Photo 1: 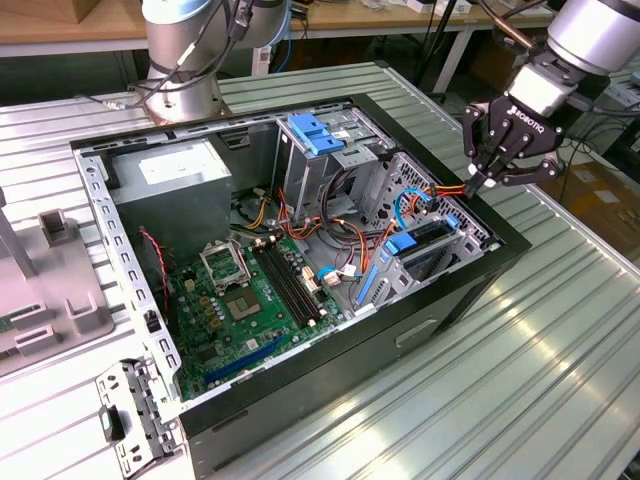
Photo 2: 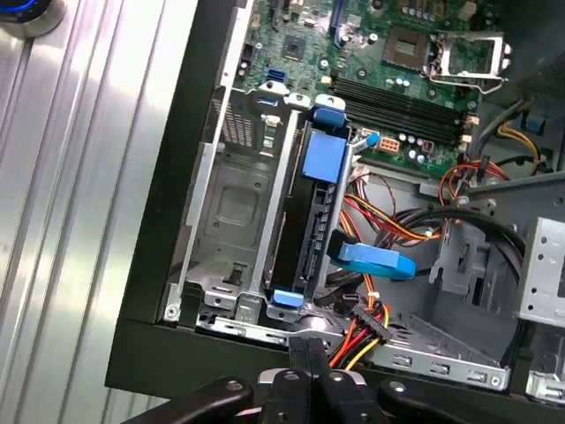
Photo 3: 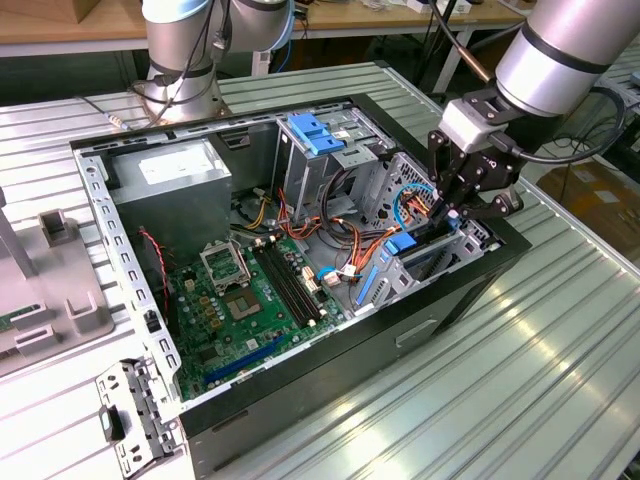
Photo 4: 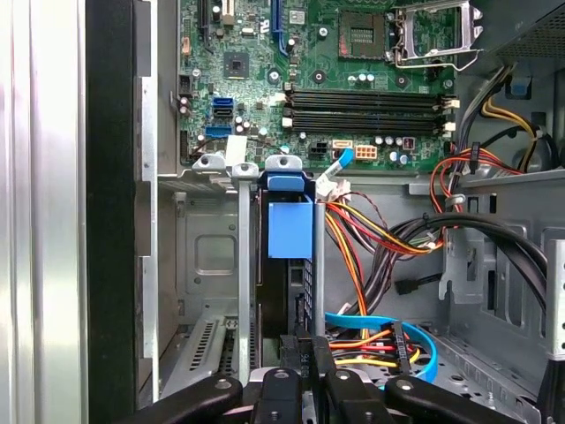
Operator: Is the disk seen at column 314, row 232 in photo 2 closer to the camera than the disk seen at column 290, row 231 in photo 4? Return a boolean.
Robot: false
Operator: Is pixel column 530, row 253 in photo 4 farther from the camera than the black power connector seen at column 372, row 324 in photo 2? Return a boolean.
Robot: true
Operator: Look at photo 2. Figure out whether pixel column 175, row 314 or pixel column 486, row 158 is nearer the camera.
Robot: pixel column 175, row 314
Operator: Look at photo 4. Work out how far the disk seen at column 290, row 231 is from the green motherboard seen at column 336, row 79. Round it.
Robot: approx. 20 cm
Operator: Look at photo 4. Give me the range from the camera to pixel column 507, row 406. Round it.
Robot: approx. 20 cm
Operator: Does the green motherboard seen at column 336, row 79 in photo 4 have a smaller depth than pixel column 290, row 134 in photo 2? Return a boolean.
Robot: false
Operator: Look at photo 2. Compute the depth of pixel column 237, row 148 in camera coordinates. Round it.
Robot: approx. 34 cm
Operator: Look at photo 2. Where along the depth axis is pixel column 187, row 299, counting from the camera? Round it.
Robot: approx. 18 cm
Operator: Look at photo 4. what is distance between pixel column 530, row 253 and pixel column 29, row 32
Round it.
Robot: approx. 43 cm
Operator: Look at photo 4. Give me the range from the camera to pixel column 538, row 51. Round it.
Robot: approx. 28 cm
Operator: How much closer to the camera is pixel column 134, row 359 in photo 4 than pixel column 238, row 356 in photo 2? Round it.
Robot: 3 cm
